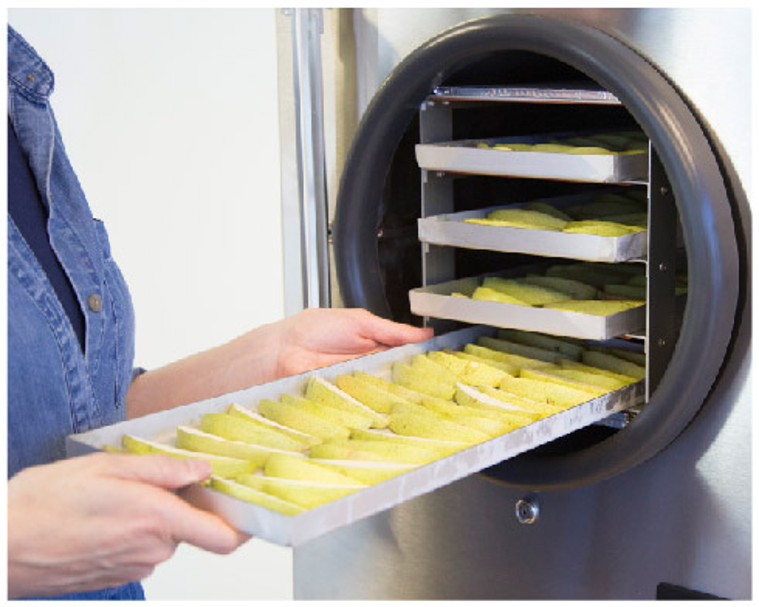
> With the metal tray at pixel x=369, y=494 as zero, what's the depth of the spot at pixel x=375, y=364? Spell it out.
thirty-two centimetres
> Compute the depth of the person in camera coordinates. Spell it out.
one hundred fifty centimetres
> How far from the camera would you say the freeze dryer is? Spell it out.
one hundred forty-seven centimetres
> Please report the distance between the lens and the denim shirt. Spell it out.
one hundred forty-two centimetres
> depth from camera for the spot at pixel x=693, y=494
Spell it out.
one hundred fifty-five centimetres
